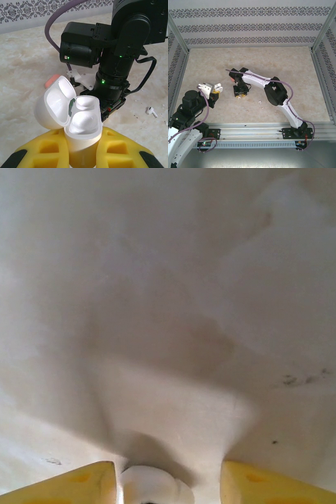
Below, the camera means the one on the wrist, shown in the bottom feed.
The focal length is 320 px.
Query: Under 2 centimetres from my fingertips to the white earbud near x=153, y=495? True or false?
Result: True.
